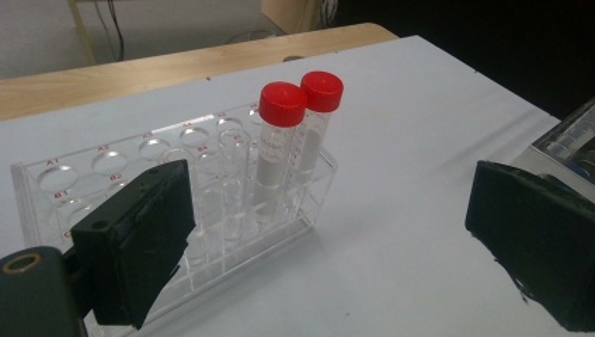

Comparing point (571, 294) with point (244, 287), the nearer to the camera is point (571, 294).
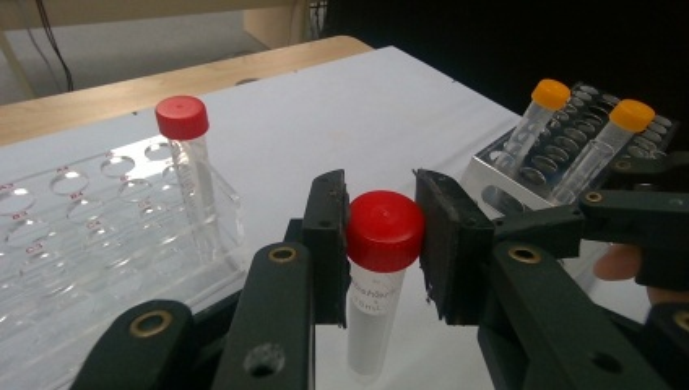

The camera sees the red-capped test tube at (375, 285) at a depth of four inches.
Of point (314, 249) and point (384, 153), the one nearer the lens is point (314, 249).
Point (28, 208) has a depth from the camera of seven inches.
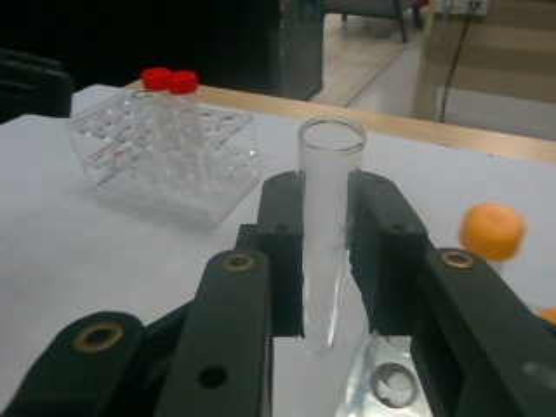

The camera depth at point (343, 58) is one hundred thirteen inches.
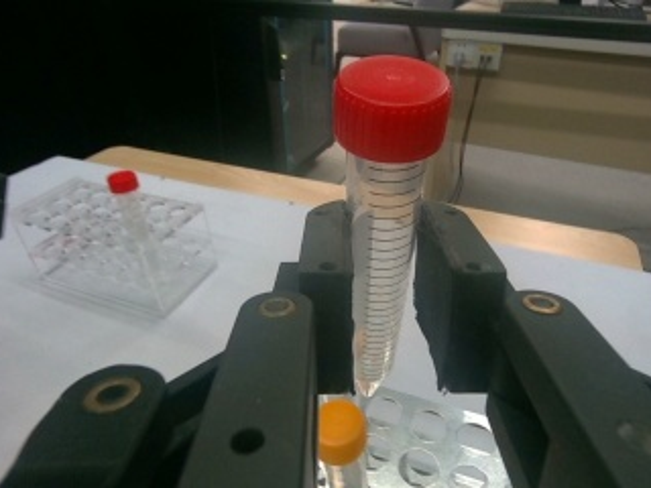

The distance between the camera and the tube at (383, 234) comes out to three inches.
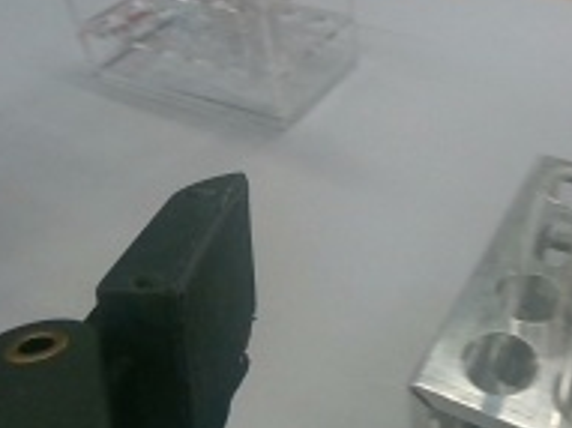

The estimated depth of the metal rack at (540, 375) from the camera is six inches.
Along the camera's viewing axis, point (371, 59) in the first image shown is eighteen inches out.
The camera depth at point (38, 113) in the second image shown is fourteen inches.
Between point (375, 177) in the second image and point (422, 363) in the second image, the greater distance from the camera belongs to point (375, 177) in the second image.
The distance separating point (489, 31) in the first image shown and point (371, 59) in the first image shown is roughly twenty-seven inches.
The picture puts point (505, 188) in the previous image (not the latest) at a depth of eighty inches.
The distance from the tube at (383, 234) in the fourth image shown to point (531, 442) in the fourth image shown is two inches.
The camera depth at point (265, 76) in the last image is fourteen inches.
